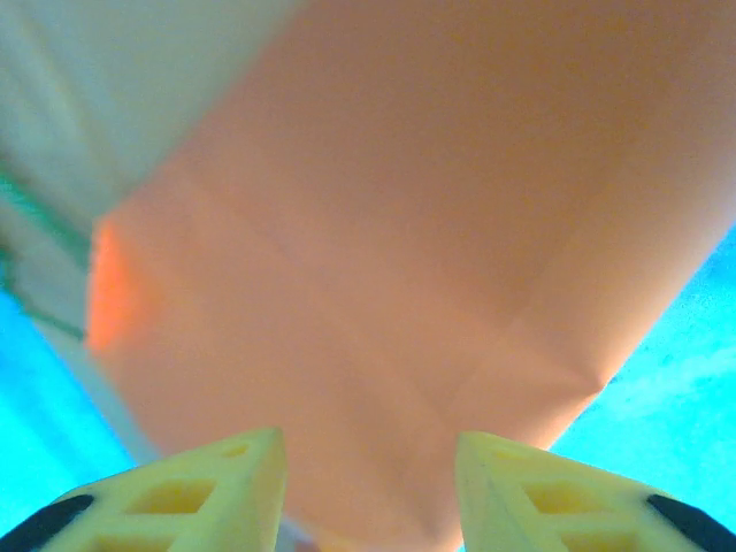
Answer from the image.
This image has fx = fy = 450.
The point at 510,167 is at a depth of 104 millimeters.
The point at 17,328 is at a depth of 444 millimeters.
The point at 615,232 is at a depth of 98 millimeters.
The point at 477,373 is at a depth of 137 millimeters.
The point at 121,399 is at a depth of 355 millimeters.
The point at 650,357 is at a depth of 106 millimeters.
